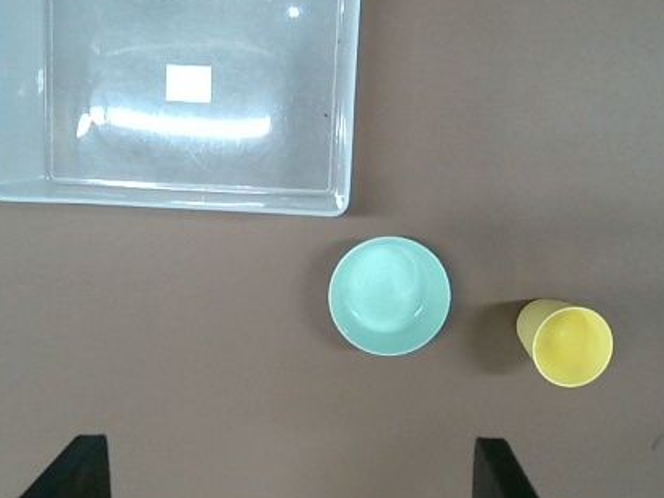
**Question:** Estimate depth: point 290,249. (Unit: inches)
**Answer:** 25.5

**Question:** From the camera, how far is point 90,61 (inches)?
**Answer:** 24.4

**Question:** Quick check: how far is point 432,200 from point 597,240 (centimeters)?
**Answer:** 18.0

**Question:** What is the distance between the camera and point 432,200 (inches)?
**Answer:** 25.3

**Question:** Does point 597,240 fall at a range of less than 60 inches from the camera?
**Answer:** Yes

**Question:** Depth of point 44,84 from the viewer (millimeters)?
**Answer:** 618

